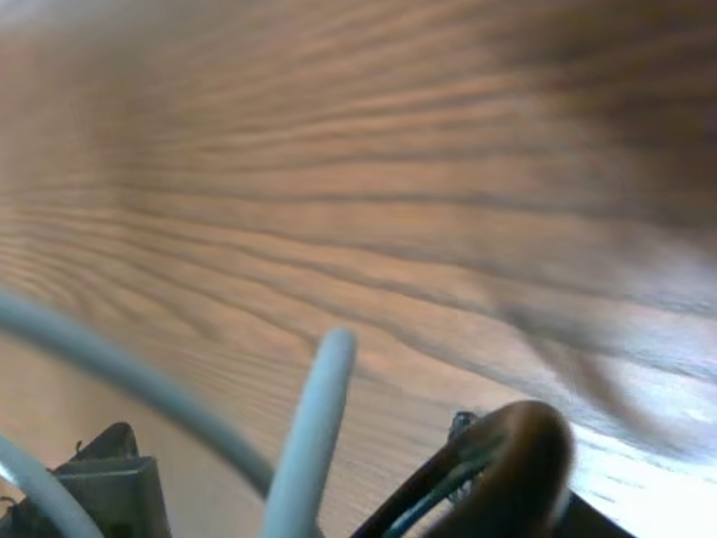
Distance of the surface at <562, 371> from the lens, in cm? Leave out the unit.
14.7
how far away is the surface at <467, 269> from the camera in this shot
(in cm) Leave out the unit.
16.0
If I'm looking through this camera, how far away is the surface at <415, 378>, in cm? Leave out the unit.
18.1
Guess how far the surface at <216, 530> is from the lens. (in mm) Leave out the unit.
308
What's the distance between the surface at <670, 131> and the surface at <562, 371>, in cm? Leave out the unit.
6.0
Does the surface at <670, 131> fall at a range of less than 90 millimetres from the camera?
No.
